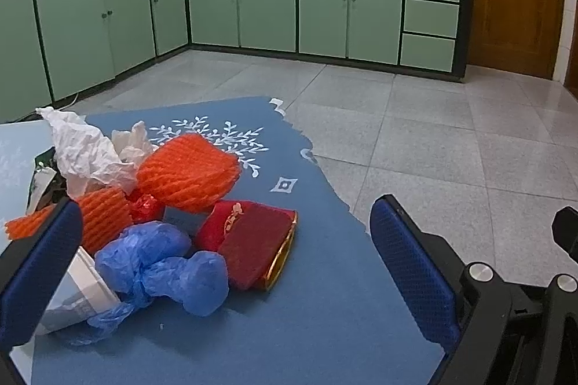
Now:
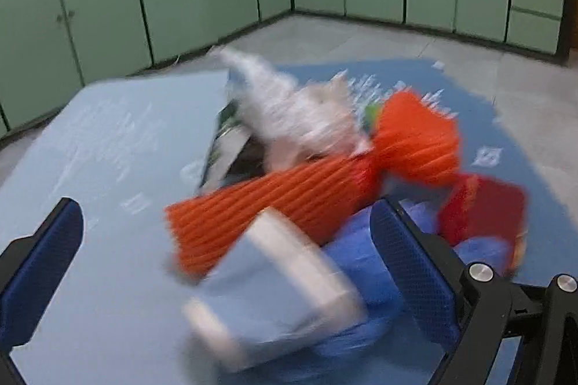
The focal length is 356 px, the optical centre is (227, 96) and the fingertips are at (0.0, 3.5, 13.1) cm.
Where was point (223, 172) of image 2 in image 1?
[38, 199]
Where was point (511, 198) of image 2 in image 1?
[277, 220]
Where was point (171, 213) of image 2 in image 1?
[8, 228]
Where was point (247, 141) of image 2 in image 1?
[53, 177]
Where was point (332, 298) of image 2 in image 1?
[88, 285]
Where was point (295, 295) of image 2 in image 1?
[65, 282]
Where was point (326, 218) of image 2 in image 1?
[105, 233]
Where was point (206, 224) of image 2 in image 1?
[27, 236]
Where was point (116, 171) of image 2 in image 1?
out of view
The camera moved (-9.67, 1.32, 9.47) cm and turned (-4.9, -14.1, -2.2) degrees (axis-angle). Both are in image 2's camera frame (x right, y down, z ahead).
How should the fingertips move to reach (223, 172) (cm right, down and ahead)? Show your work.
Match in image 1: (38, 199)
Lens distortion: too large to triangulate
Depth ≈ 22.9 cm
Right of the camera = (x - centre x) · depth / focal length = (223 - 227) · 22.9 / 356 = -0.3 cm
Down from the camera = (y - centre y) · depth / focal length = (172 - 96) · 22.9 / 356 = 4.9 cm
Offset = (right, down, depth) - fingertips = (-0.3, 4.9, 22.9) - (0.0, 3.5, 13.1) = (-0.3, 1.4, 9.8) cm
Between the fingers? no
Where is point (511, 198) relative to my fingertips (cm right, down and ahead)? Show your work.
Match in image 1: (277, 220)
Lens distortion: too large to triangulate
Depth ≈ 18.2 cm
Right of the camera ≈ 19.8 cm
Down from the camera ≈ 7.1 cm
Offset = (right, down, depth) - fingertips = (19.8, 7.1, 18.2) - (0.0, 3.5, 13.1) = (19.8, 3.6, 5.1) cm
Between the fingers? no
